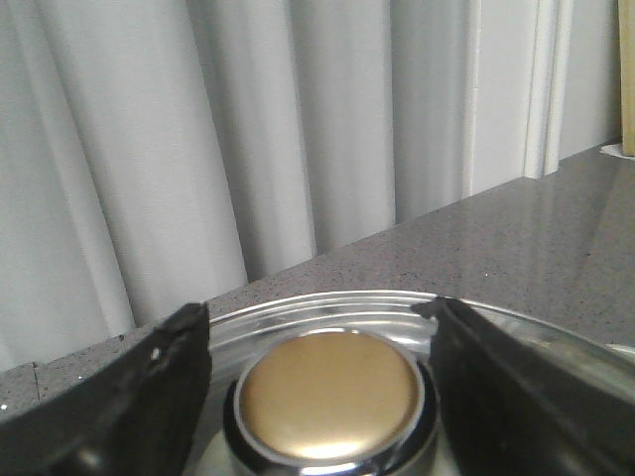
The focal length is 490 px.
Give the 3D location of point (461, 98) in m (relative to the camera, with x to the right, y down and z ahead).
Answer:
(0.196, -0.163, 0.669)

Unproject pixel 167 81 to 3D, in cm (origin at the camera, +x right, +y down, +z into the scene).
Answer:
(-13.9, -12.6, 45.4)

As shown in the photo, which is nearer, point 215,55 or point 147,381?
point 147,381

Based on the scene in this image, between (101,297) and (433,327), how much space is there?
0.368 meters

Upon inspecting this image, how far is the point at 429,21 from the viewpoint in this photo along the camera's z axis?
61.4 centimetres

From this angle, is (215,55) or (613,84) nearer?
(215,55)

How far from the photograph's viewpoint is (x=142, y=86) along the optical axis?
448mm

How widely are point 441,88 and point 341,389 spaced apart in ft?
1.989

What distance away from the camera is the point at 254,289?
0.522 m

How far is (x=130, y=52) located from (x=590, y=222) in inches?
21.94

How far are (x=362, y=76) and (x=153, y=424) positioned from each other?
0.547 metres

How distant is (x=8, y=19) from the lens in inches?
15.11

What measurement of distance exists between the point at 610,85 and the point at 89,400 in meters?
0.965

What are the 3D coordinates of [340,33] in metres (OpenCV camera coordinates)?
(0.026, -0.209, 0.555)

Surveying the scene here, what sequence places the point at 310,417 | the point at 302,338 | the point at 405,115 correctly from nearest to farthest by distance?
1. the point at 310,417
2. the point at 302,338
3. the point at 405,115

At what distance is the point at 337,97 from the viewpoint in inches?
22.86

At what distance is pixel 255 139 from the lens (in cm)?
54.4

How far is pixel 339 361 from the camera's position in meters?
0.115

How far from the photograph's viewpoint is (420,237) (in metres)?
0.611

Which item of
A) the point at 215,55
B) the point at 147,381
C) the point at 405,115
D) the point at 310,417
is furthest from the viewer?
the point at 405,115

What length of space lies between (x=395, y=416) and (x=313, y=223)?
50.8 centimetres

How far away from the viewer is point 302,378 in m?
0.110

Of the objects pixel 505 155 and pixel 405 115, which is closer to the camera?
pixel 405 115
